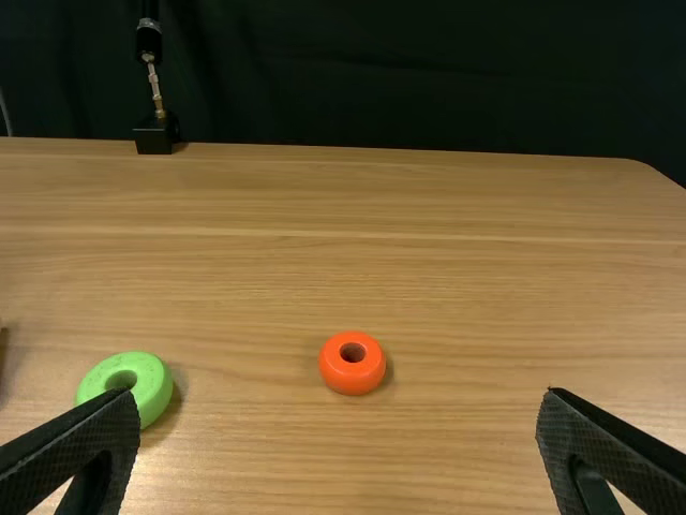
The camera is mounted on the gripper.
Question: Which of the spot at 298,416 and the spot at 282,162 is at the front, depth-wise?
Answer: spot at 298,416

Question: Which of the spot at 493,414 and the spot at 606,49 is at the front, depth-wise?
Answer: spot at 493,414

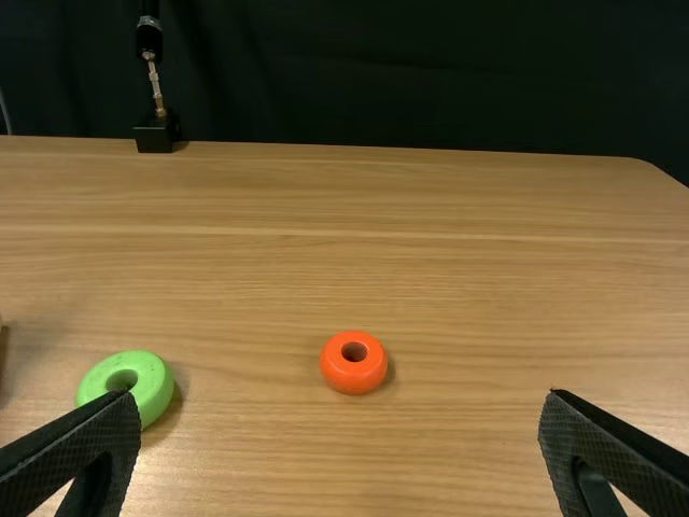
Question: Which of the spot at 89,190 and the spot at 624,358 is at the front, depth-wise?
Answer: spot at 624,358

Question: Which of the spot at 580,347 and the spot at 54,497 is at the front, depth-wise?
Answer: spot at 54,497

